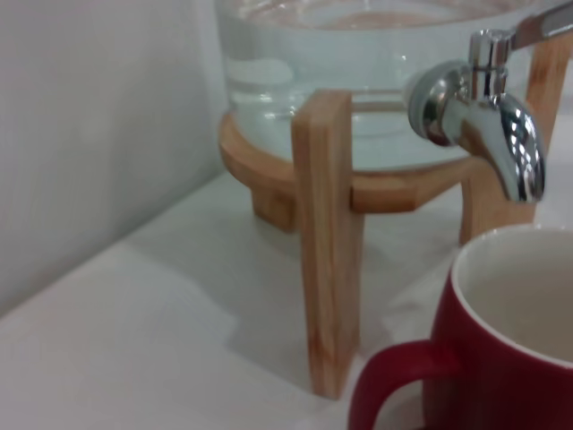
Prompt: depth from camera for the spot at (69, 21)
In cm, please. Leave out the unit.
Response: 31.5

Prompt: Length of the straight line joining the spot at (418, 262) and the spot at (69, 21), in cm? Leave out the unit.
Response: 25.2

Prompt: Estimate the true distance between the spot at (398, 119) and the spot at (129, 98). In cm, please. Leave out the unit.
Response: 20.9

Prompt: Would the spot at (301, 345) be farther from the viewpoint than the spot at (418, 262)?
Response: No.

Prompt: How much is the distance from the spot at (340, 118) to the spot at (301, 345), in cm? Leave out the unit.
Response: 14.0

Prompt: Which object, the spot at (118, 219) or the spot at (340, 118), has more distance to the camera?
Response: spot at (118, 219)

